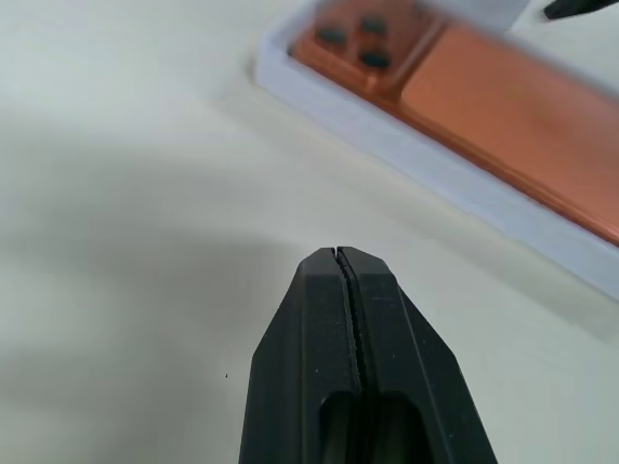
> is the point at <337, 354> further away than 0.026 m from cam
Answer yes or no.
yes
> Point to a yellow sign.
no yellow sign in view
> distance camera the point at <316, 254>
~0.088 m
